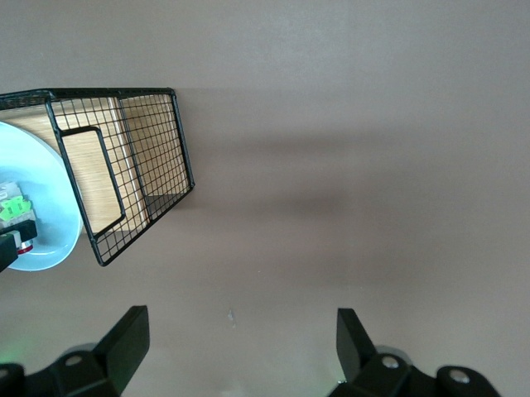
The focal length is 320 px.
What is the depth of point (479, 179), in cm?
46.2
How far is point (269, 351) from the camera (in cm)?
62.9
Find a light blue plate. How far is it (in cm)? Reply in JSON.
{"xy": [30, 163], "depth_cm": 36.5}
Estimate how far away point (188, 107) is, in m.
0.482
